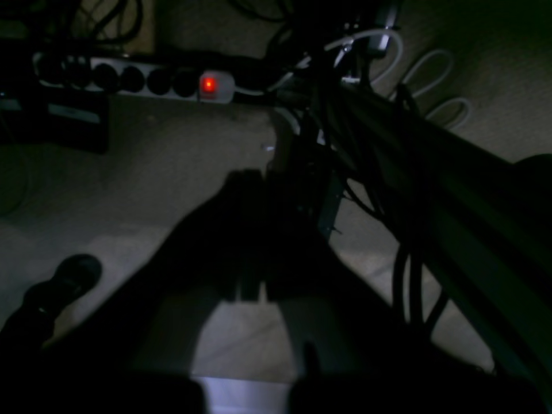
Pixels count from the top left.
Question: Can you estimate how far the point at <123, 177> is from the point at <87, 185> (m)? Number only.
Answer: 0.088

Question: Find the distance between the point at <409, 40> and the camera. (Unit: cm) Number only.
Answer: 60.1

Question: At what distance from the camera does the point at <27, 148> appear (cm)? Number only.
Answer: 61.1

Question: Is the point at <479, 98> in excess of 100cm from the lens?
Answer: No

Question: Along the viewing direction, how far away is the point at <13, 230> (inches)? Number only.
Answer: 27.7

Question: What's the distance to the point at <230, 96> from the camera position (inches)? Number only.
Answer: 20.2

